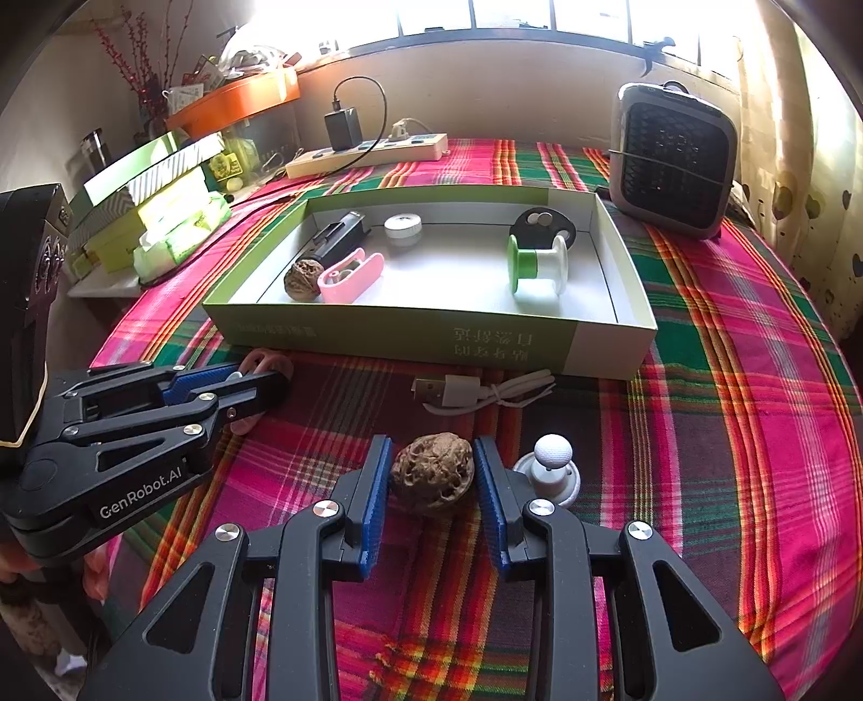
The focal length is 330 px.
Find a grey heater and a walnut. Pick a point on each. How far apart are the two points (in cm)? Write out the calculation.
Grey heater: pixel (672, 159), depth ≈ 17.7 cm
Walnut: pixel (433, 475), depth ≈ 9.9 cm
Gap across the image ≈ 27.9 cm
Depth gap = 17.7 − 9.9 = 7.8 cm
Distance = √(gap across the image² + depth gap²) = √(27.9² + 7.8²) = 29.0 cm
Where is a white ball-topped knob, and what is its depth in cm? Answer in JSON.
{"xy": [550, 462], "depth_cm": 9.4}
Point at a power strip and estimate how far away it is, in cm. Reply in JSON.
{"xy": [410, 151], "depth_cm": 38.2}
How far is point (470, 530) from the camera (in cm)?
11.0
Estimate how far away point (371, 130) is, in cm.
53.3
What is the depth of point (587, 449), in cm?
12.3
